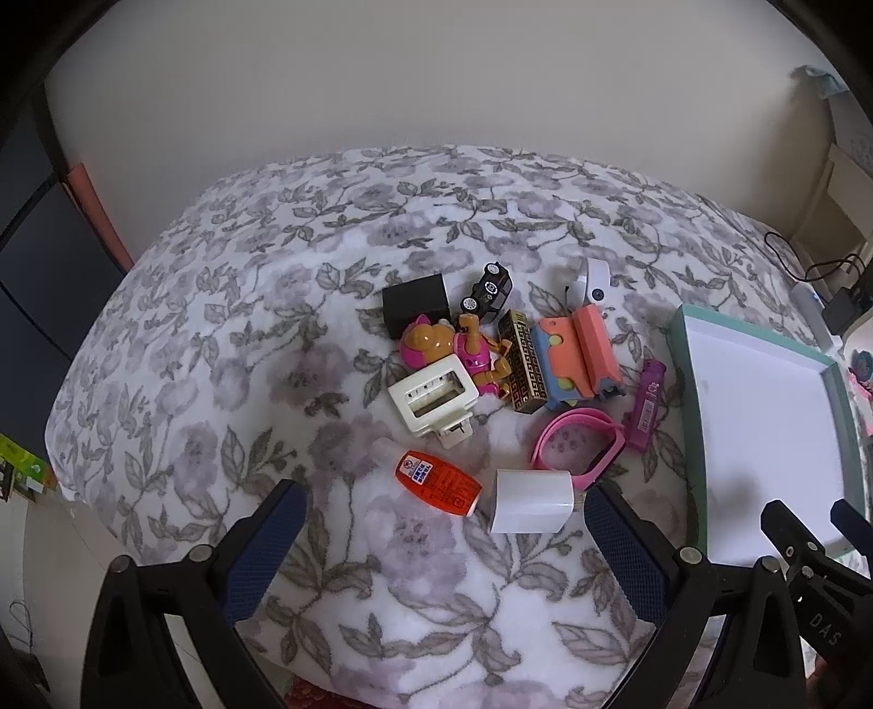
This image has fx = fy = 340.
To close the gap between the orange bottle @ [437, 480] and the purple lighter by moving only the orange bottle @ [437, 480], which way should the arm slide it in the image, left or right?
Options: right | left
right
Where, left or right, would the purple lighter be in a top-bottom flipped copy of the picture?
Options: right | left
right
